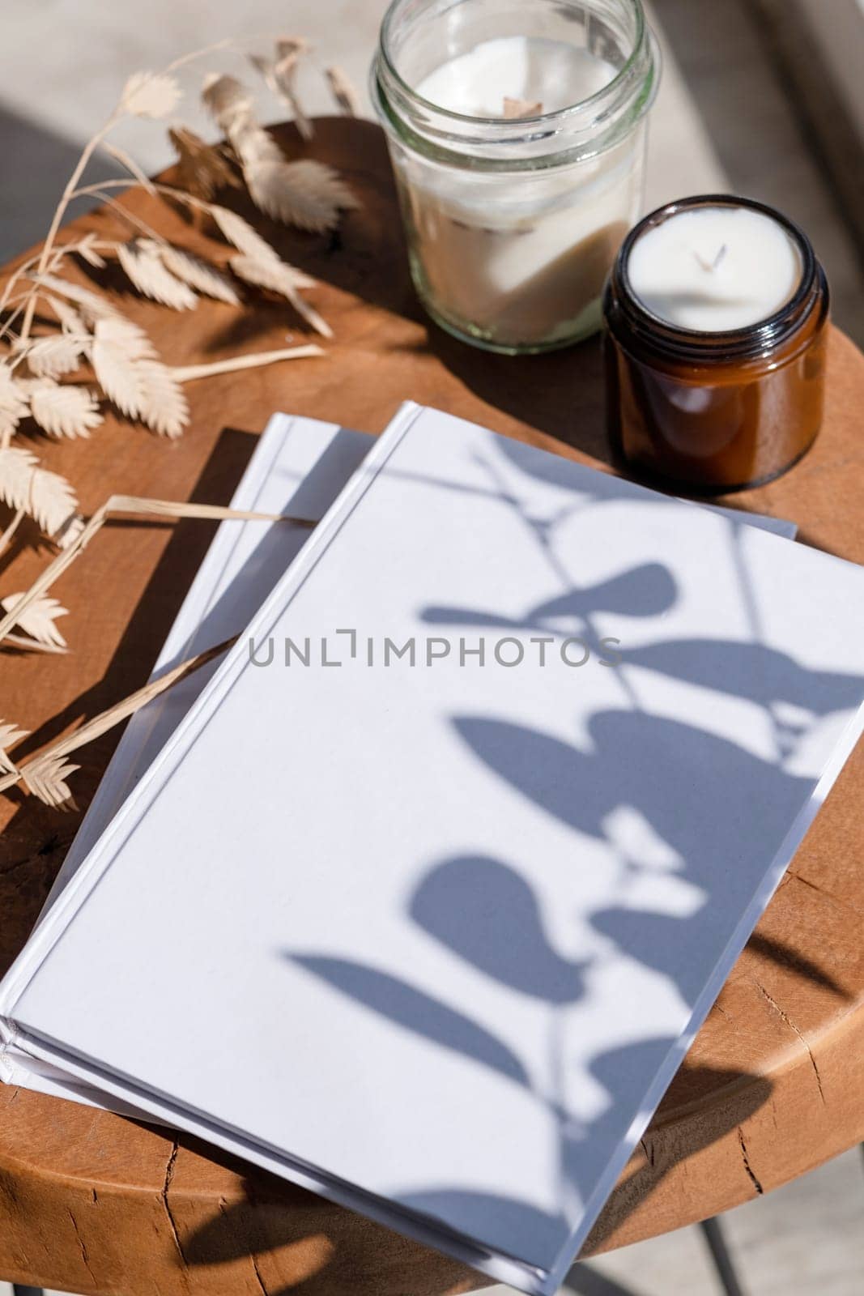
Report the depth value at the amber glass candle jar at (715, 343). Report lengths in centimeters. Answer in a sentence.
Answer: The camera is separated from the amber glass candle jar at (715, 343) by 58.2cm.
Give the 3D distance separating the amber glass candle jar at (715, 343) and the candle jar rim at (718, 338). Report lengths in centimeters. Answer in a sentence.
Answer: The real-world distance between the amber glass candle jar at (715, 343) and the candle jar rim at (718, 338) is approximately 0.2cm.
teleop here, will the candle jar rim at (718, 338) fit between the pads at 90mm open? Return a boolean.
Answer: True
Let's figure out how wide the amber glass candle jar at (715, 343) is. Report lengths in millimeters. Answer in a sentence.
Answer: The amber glass candle jar at (715, 343) is approximately 69mm in width.
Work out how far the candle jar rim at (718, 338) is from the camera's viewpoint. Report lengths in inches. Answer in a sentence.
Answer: The candle jar rim at (718, 338) is at a depth of 22.9in.
